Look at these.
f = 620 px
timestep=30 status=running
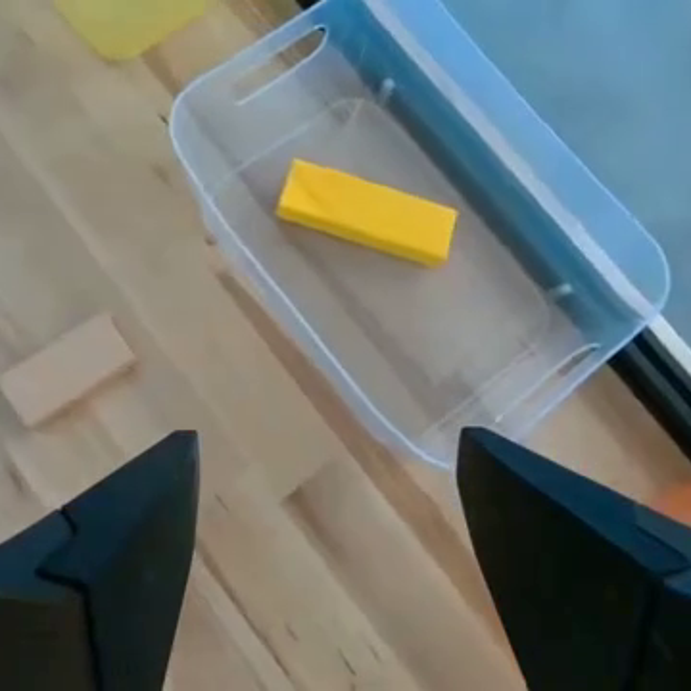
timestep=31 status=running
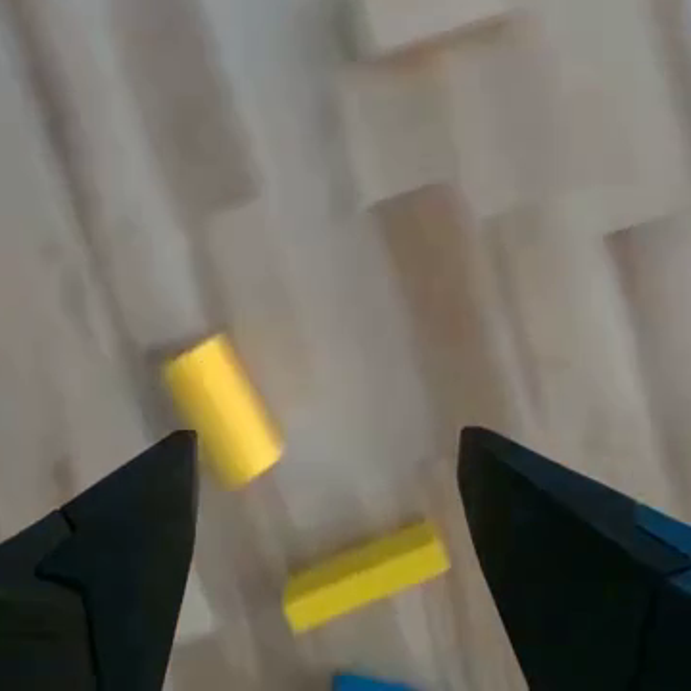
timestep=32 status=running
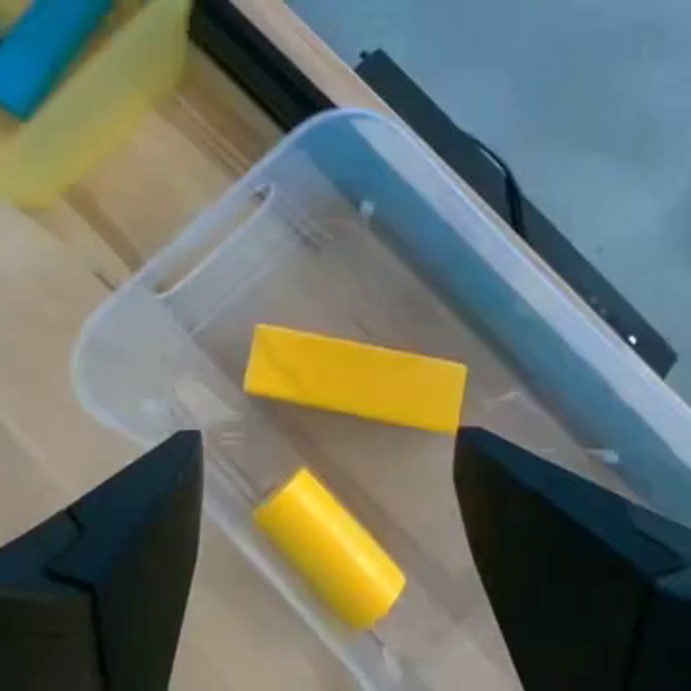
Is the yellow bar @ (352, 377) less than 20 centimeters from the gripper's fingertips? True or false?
True

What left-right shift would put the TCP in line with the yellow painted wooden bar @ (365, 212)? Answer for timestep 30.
3.6 centimeters right to line up with the yellow painted wooden bar @ (365, 212).

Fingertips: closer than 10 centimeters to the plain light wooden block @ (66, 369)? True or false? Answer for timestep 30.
False

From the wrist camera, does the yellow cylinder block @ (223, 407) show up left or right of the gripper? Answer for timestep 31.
I'd say left.

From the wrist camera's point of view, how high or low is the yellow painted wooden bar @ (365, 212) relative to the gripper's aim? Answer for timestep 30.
Estimate: 0.8 centimeters up.

